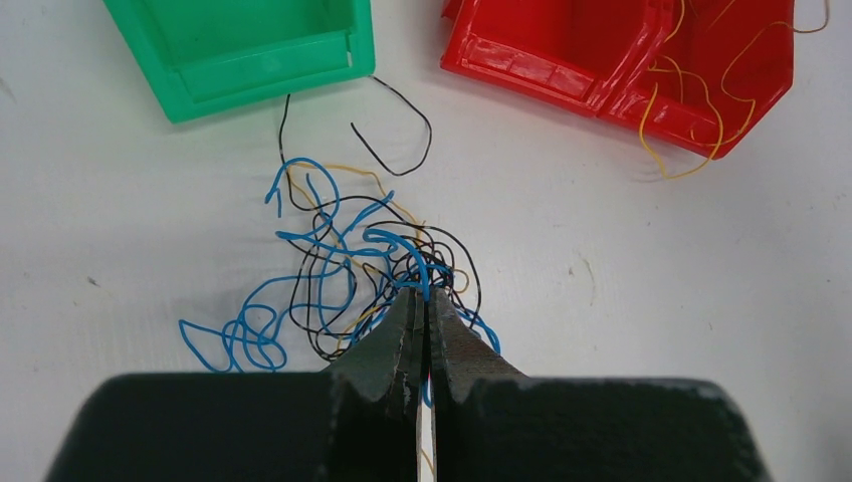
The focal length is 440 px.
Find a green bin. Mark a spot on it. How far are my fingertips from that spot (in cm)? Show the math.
Where the fingertips would meet: at (427, 300), depth: about 14.9 cm
Green bin: at (229, 54), depth: about 22.7 cm
Forward = object depth - fingertip depth = 22.7 - 14.9 = 7.8 cm
Right of the fingertips: about -10.5 cm
Down from the fingertips: about -11.9 cm
Total distance = sqrt(forward^2 + right^2 + down^2) = sqrt(7.8^2 + (-10.5)^2 + (-11.9)^2) = 17.7 cm
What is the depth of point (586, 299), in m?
0.327
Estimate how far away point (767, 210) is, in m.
0.392
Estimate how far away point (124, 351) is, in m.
0.239
